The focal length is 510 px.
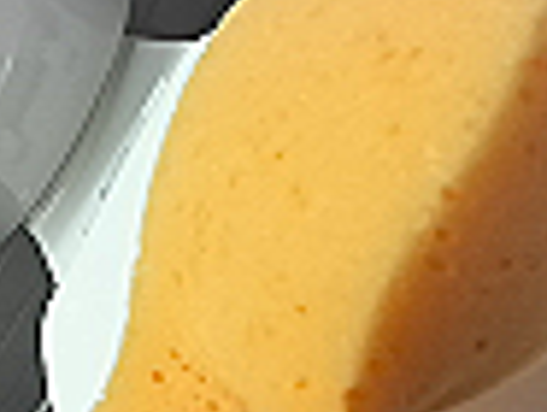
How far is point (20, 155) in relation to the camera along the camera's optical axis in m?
0.438

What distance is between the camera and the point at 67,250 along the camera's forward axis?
1.481 ft

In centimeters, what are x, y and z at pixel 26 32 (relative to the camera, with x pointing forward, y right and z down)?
(39.8, -19.9, -14.0)

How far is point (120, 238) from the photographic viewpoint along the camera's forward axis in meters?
0.355

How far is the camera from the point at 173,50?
1.434ft

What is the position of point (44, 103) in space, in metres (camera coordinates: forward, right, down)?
(0.427, -0.198, -0.089)

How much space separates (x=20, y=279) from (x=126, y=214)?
18.78 inches

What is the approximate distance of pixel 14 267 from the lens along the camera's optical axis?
71.8 centimetres

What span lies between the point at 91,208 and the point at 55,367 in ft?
0.483

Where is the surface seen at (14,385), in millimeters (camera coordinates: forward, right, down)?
(837, -445, 310)

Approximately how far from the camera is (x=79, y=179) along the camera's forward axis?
0.462m

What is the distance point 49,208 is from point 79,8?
7.30 inches

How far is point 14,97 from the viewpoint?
0.411 meters

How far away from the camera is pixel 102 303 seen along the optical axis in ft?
1.132

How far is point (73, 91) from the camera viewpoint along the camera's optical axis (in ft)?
1.438

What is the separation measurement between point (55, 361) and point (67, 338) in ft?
0.064

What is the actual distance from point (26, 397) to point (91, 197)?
60.8 centimetres
